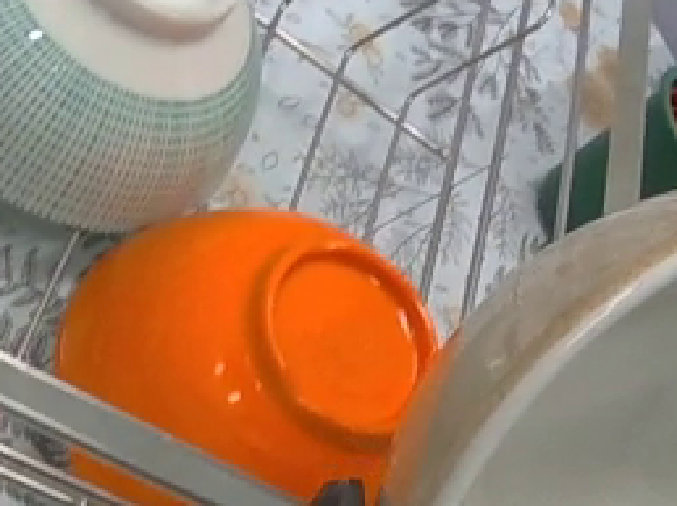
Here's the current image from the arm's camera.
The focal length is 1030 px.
For the point at column 308, row 271 and the point at column 471, row 192, which is farther from the camera? The point at column 471, row 192.
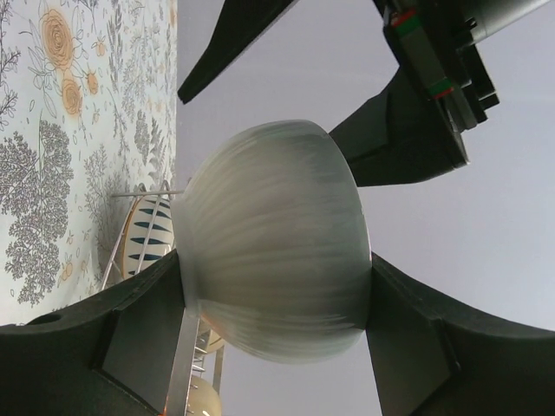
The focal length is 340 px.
For the point at column 436, row 21 and the point at column 182, row 336, which is farther from the camera? The point at column 182, row 336.
